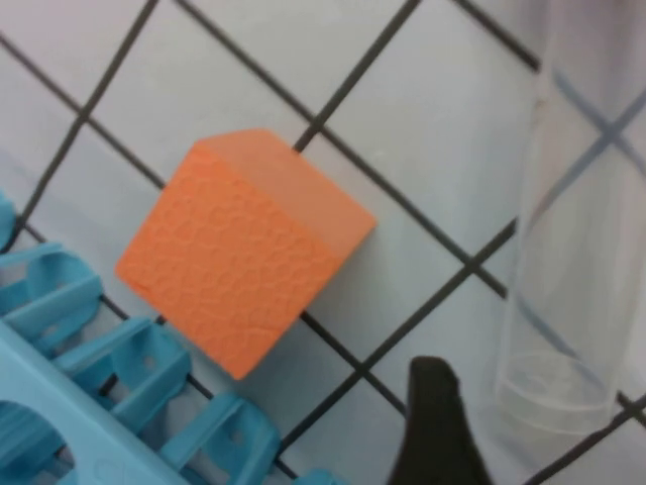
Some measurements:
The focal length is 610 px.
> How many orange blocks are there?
Just one
> How far from the camera would you say the spot at pixel (333,312) is (millimetres)? Use a full sentence.
The z-distance from the camera to the spot at pixel (333,312) is 160 millimeters.
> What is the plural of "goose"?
The plural of "goose" is "geese".
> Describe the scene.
An orange block with a textured face sits on a white surface crossed by dark grid lines. A light blue slotted plastic piece is at the lower left, and a clear cylindrical tube stands out on the right. A blurry dark object pokes in from the bottom edge.
> Which is nearer to the camera, would you say: the spot at pixel (374,454) or the orange cube at (243,263)? Use a full sentence.
Comparing how far the spot at pixel (374,454) and the orange cube at (243,263) are from the camera, the nearer is the orange cube at (243,263).
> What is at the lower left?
A light blue slotted plastic rack
